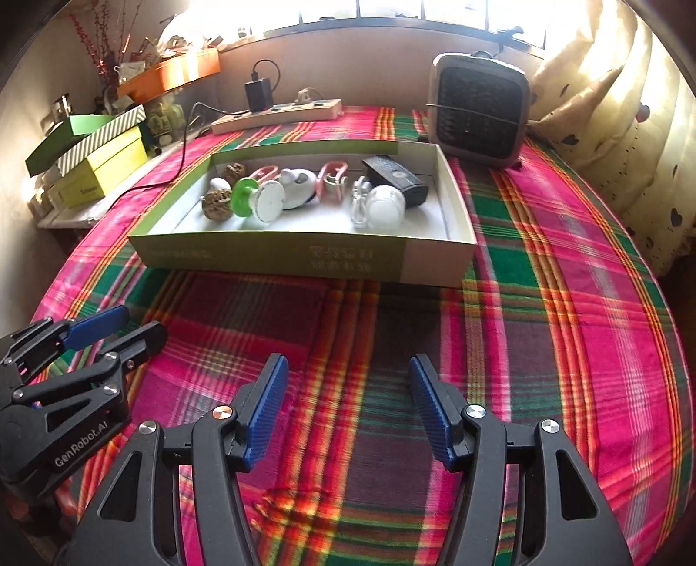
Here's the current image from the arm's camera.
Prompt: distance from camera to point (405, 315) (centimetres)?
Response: 14.4 cm

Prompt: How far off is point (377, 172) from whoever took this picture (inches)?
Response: 8.0 in

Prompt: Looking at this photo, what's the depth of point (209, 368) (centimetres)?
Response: 12.9 cm

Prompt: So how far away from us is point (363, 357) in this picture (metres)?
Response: 0.131 m

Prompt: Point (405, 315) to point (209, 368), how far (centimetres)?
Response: 11.2 cm

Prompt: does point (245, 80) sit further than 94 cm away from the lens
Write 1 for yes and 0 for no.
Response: 0

